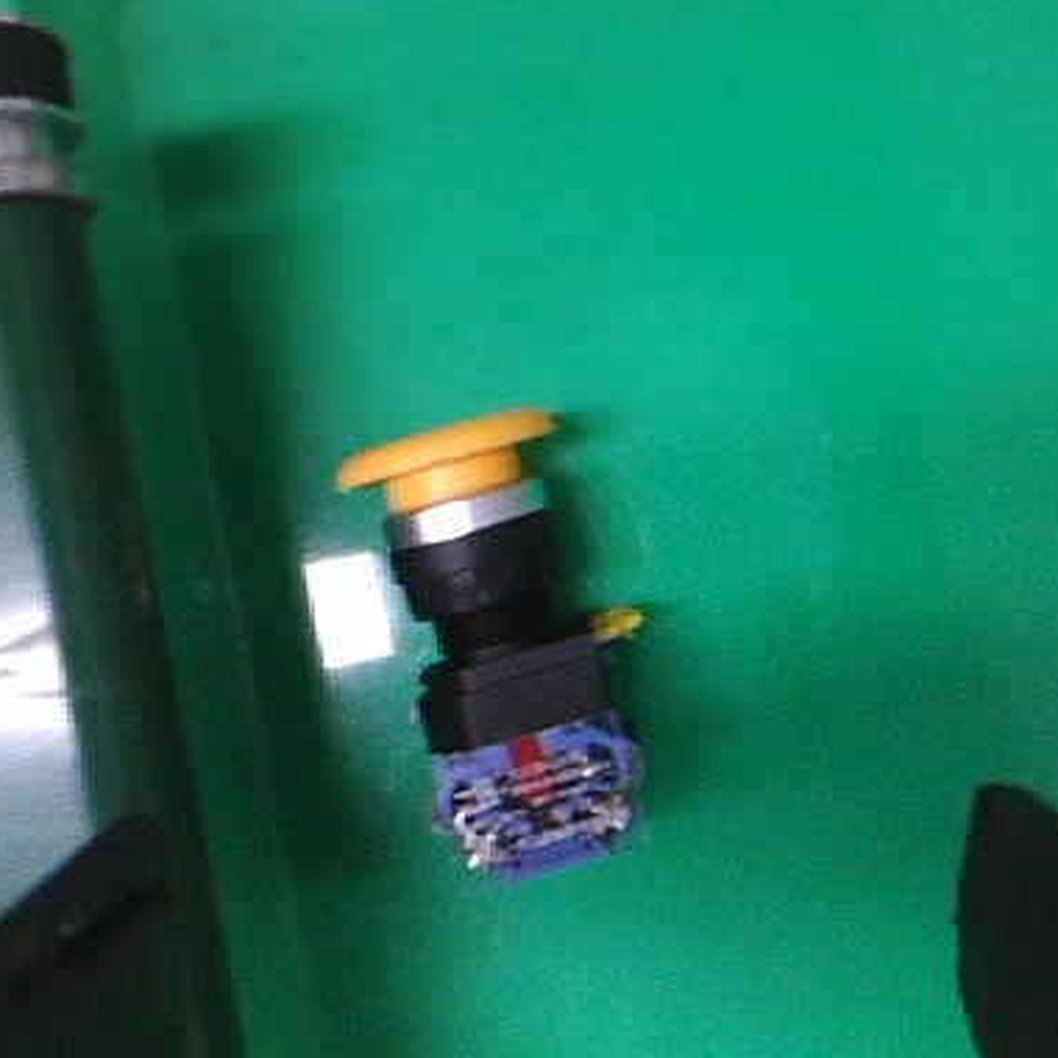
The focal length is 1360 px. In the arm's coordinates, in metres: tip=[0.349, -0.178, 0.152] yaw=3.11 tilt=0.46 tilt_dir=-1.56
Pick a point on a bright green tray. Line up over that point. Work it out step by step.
Bright green tray: pixel (970, 268)
Spot straight below the gripper: (590, 798)
Error right in the image ≈ 0.073 m
Error up in the image ≈ 0.094 m
Image right, in the arm's axes = (cos(yaw), sin(yaw)) = (cos(3.11), sin(3.11)) = (-1.000, 0.032)
Image up, in the arm's axes = (-sin(yaw), cos(yaw)) = (-0.032, -1.000)
Move = error right × image right + error up × image up = 0.073 × (-1.000, 0.032) + 0.094 × (-0.032, -1.000) = (-0.076, -0.092) m
Target = tip + move = (0.349, -0.178) + (-0.076, -0.092) = (0.273, -0.270) m
Distance to move = √((-0.076)² + (-0.092)²) = 0.119 m
Lined up before the move (within 0.02 m)? 0.119 ≥ 0.02, so no
